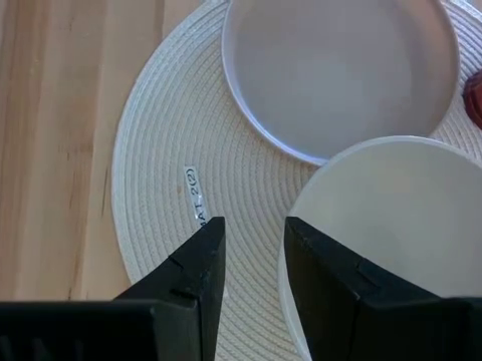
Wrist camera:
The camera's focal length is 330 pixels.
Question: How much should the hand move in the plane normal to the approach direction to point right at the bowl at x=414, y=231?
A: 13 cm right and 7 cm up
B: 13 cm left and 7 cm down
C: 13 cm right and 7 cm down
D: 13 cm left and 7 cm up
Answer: C

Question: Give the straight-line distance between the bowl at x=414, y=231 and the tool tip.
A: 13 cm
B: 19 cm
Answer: B

